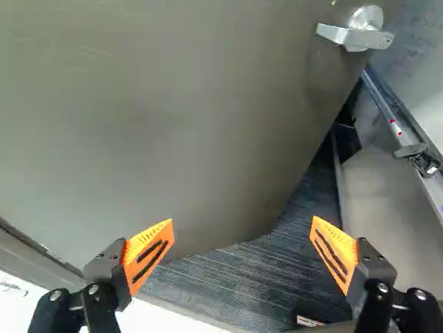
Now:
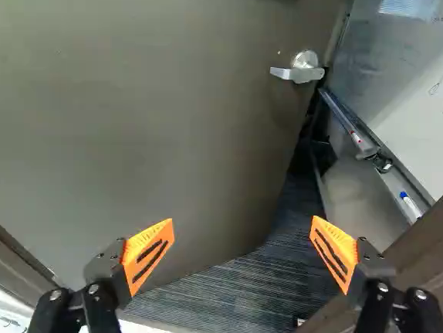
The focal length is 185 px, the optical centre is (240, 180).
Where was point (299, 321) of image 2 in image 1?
[300, 317]
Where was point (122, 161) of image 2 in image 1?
[114, 139]
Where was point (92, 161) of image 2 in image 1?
[78, 135]
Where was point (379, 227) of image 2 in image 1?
[401, 233]
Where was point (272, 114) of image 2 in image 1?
[306, 92]
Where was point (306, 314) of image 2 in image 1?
[307, 311]
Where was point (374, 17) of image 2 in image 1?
out of view
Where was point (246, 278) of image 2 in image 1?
[249, 265]
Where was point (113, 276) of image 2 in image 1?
on the gripper
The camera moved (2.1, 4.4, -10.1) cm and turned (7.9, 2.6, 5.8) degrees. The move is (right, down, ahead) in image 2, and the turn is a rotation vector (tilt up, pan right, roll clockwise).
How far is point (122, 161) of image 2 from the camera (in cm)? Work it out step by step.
Match in image 1: (114, 139)
Lens distortion: small
Without the rotation = (114, 139) rotated by (-7.9, -2.6, -5.8) degrees = (101, 178)
Shift in x = 101 - 122 = -21 px
Pixels from centre = 101 - 240 = -139 px
Depth = (focal length * move right - pixels from centre * move ahead) / shift = (185 * 2.1 - (-139) * (-10.1)) / (-21) = (388.5 - 1403.9) / (-21) = -1015.4 / (-21) = 48.4 cm
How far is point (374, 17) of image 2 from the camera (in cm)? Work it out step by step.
Match in image 1: out of view, so can't triangulate
Depth ≈ 105.8 cm
